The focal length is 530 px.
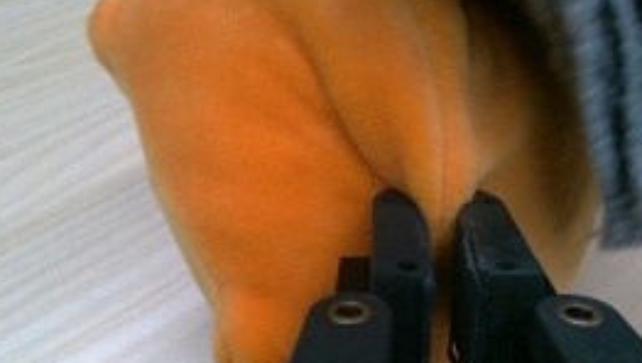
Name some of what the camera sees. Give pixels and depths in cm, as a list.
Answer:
- orange cloth (322, 141): 10.1 cm

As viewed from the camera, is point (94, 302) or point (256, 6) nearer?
point (256, 6)

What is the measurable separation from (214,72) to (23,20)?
26.7 centimetres

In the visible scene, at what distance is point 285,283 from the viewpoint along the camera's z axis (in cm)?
10.5

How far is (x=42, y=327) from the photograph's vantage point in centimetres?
19.9

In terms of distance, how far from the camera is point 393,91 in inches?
3.56

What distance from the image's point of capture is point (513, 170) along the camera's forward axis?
106 mm

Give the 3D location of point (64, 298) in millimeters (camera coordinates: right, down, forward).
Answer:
(-93, 43, 206)

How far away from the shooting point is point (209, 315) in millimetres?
199

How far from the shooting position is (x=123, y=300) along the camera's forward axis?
0.204 meters

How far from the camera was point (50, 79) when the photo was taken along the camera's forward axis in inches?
11.29

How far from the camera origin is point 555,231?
4.42 inches

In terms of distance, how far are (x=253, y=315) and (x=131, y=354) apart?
0.105 m

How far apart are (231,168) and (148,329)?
11.6 cm

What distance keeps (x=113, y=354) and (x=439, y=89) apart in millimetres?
155

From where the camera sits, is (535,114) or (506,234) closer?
(506,234)

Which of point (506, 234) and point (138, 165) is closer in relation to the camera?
point (506, 234)

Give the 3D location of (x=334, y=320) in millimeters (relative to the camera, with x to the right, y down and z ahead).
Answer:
(2, 18, 69)
